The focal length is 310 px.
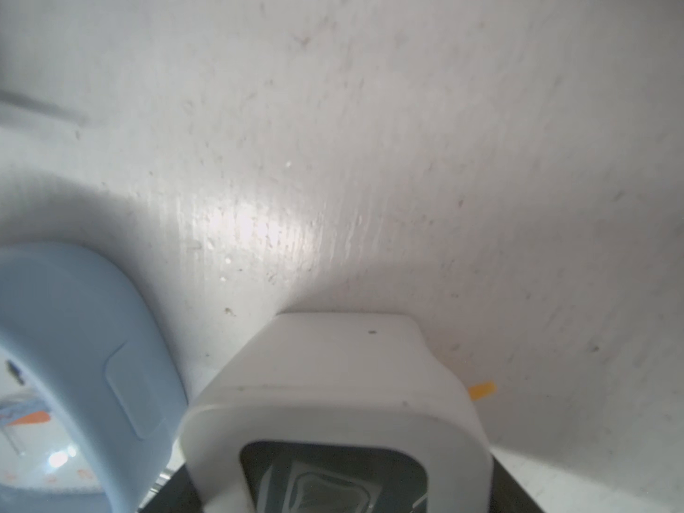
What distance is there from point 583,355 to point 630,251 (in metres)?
0.028

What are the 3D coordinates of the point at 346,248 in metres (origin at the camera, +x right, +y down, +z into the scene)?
(0.001, -0.002, 0.088)

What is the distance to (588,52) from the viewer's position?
68mm

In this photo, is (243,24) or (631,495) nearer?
(243,24)

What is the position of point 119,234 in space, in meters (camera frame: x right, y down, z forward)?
(-0.072, -0.006, 0.097)

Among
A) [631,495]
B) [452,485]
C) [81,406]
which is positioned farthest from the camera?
[631,495]

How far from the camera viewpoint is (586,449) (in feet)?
0.326

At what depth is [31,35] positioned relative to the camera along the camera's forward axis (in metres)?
0.080

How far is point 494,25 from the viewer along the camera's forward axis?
6.8 cm

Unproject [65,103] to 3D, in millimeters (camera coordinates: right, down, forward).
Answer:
(-78, -40, 84)

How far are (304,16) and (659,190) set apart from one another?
8.5cm

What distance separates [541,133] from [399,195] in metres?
0.032

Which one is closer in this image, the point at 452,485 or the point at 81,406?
the point at 452,485

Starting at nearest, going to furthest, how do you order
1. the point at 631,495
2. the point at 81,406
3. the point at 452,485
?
the point at 452,485
the point at 81,406
the point at 631,495

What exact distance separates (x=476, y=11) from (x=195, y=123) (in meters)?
0.068

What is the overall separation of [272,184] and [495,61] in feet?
0.184

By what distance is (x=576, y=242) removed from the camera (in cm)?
8.1

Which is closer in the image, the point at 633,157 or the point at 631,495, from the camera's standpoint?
the point at 633,157

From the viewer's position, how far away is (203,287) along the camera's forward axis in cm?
9.9

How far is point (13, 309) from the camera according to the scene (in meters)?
0.079

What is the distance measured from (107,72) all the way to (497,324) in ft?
0.400

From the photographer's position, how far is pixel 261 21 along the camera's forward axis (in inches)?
2.84

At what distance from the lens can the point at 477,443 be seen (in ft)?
0.189
